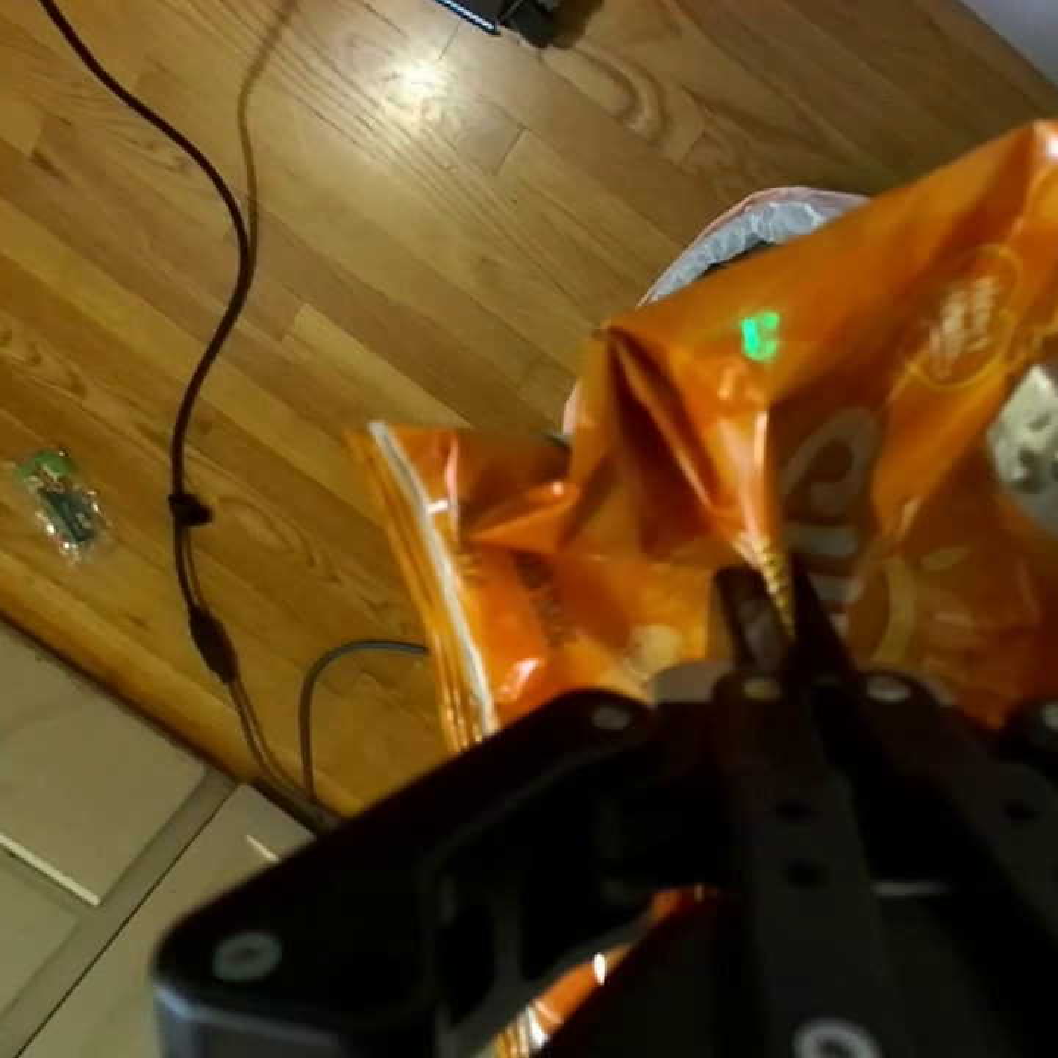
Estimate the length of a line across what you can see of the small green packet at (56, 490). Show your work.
True span: about 13.2 cm
Edges: (34, 452), (91, 549)
Span in pixels = sqrt((91 - 34)^2 + (549 - 452)^2) = 113 px
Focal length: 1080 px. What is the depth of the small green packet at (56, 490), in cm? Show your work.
Depth = focal length * true span / span in pixels = 1080 * 13.2 / 113 = 126.2 cm
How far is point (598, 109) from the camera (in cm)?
101.2
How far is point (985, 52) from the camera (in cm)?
92.5
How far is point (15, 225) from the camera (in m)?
1.179
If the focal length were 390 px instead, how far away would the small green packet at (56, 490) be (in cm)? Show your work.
Depth = focal length * true span / span in pixels = 390 * 13.2 / 113 = 45.6 cm
